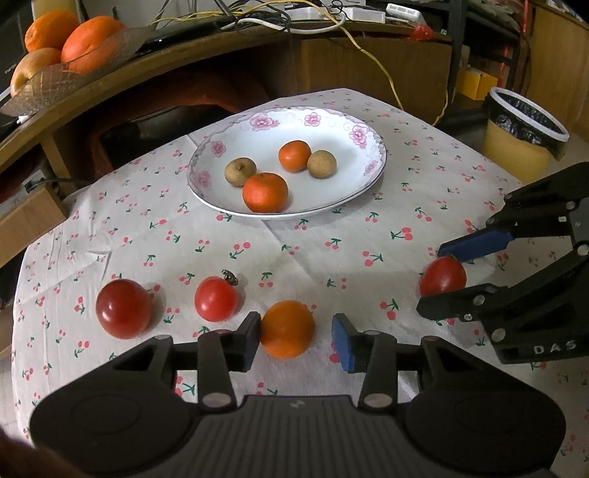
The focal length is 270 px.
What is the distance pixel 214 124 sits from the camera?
0.346 metres

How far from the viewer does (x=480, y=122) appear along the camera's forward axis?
0.810m

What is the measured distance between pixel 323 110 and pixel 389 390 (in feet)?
0.963

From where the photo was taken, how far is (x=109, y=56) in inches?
7.82

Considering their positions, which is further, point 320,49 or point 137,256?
point 320,49

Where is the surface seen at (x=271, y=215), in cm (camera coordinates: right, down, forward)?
(-1.6, -2.6, 18.3)

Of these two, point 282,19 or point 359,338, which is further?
point 282,19

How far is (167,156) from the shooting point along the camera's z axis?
1.016 ft

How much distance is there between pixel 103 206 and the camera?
0.867 feet

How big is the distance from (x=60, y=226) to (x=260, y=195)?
0.279 metres

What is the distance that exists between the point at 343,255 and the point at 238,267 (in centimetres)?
7.8

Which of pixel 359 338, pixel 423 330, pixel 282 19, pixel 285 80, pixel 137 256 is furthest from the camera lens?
pixel 285 80

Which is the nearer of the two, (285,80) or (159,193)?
(159,193)

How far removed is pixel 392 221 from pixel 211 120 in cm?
34.8

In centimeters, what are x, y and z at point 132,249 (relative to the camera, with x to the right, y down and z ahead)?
(-14.9, -0.5, 21.7)

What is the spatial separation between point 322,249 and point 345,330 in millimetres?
94

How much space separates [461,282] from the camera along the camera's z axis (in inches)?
5.94

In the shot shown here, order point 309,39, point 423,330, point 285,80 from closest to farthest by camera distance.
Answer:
point 423,330 < point 309,39 < point 285,80

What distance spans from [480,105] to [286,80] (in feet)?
2.669

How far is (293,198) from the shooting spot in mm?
231

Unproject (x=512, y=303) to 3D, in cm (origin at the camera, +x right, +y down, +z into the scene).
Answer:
(9.9, 2.2, 9.5)

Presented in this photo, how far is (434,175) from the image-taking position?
0.247 metres

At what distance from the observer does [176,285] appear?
193 millimetres
